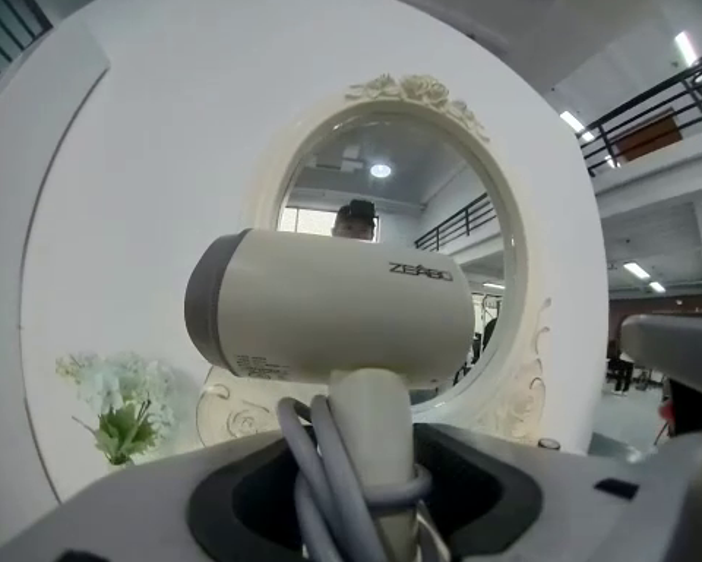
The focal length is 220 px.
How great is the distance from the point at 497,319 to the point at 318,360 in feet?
1.421

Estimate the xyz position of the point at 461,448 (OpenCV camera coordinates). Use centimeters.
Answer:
(4.0, 6.0, 6.1)

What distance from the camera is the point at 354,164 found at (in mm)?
388

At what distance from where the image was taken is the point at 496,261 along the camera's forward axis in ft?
1.361

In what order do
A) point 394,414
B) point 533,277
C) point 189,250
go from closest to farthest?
point 394,414, point 189,250, point 533,277

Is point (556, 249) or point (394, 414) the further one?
point (556, 249)

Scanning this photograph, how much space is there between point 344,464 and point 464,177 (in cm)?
53.7

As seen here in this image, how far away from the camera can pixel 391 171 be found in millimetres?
408

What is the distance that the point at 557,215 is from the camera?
432mm

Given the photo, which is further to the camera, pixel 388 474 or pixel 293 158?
pixel 293 158

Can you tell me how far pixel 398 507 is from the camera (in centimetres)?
5.6

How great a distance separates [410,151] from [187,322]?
474 mm

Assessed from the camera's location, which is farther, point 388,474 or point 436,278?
point 436,278

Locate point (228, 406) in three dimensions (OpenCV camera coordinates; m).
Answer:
(-0.171, 0.166, 0.252)

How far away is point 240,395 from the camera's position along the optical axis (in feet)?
0.849

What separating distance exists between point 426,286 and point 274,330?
6.8cm

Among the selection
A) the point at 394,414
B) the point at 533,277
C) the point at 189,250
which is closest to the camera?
the point at 394,414

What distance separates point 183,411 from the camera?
23.7 centimetres

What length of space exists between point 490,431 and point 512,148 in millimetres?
627

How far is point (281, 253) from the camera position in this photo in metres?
0.094

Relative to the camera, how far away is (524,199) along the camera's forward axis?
0.392 m

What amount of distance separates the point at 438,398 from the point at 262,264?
392mm

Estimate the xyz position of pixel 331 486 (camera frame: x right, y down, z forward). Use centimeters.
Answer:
(-0.8, 7.1, 5.7)
